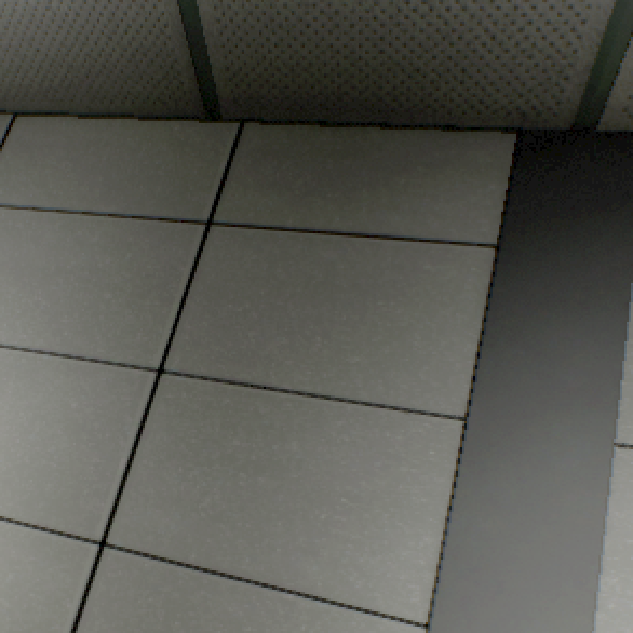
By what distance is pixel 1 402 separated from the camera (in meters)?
1.79

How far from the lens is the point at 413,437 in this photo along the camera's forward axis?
5.49 feet

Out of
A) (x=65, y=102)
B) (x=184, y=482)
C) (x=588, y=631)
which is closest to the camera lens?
(x=588, y=631)

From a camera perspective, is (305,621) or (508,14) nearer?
(305,621)

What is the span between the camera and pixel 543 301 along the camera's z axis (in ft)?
5.96

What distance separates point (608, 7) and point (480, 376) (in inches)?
32.4

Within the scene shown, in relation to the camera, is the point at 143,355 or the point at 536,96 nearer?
the point at 143,355

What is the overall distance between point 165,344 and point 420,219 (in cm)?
75

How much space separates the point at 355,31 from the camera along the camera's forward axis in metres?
1.93

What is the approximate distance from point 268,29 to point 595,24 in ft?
2.44

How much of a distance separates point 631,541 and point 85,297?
4.85 ft

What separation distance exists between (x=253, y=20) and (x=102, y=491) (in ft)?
4.14

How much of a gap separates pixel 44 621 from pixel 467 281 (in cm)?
134

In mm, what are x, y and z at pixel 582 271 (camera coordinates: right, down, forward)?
(602, -82, 1852)

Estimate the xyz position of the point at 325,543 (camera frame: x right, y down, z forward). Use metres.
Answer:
(0.02, 0.52, 1.54)

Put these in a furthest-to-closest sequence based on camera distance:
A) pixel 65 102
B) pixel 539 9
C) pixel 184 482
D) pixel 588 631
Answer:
pixel 65 102, pixel 539 9, pixel 184 482, pixel 588 631

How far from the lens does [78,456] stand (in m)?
1.69

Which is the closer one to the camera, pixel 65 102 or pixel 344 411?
pixel 344 411

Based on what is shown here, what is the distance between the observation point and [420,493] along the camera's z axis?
160cm

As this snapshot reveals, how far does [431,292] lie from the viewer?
6.19ft

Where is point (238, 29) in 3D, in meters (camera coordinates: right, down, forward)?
(-0.23, -0.73, 1.97)

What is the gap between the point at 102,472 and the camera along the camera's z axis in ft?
5.46

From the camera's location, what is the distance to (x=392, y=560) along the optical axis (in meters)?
1.52
